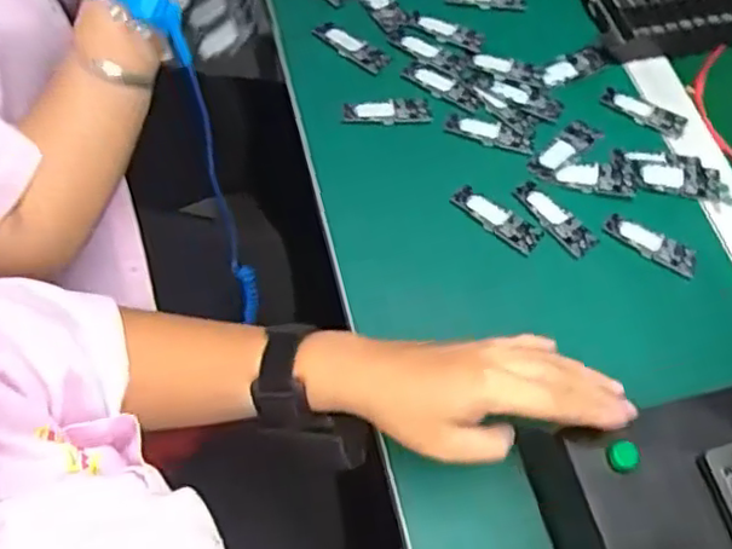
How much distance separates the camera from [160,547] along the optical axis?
320 millimetres

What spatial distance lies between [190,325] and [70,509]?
17.7 centimetres

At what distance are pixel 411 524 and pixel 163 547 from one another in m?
0.185

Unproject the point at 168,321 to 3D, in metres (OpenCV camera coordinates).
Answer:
(-0.125, 0.029, 0.457)

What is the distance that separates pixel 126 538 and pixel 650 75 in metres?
0.586

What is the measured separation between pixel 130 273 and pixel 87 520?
0.428m

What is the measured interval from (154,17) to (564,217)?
0.335 meters

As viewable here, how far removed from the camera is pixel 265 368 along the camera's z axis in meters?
0.423

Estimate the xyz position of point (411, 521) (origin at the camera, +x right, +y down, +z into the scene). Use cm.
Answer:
(2.9, 15.7, 46.0)

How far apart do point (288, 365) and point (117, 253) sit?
13.07 inches

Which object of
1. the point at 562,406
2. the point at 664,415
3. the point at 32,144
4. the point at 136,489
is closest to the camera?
the point at 136,489

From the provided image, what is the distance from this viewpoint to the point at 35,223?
0.478 m

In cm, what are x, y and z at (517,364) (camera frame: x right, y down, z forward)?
(8.2, 4.9, 39.5)

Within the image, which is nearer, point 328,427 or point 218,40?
point 328,427

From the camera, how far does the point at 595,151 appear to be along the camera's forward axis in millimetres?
601

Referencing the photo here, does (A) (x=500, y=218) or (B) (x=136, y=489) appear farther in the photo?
(A) (x=500, y=218)

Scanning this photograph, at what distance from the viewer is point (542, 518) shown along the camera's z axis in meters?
0.460

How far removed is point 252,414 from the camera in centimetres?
45.1

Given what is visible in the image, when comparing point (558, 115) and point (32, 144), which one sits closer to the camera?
point (32, 144)

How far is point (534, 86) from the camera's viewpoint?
0.636 metres

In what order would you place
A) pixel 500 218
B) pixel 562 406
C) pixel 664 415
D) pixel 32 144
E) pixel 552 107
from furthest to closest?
pixel 552 107 → pixel 500 218 → pixel 32 144 → pixel 664 415 → pixel 562 406

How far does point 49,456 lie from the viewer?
299 mm

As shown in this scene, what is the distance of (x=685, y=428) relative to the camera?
423 millimetres
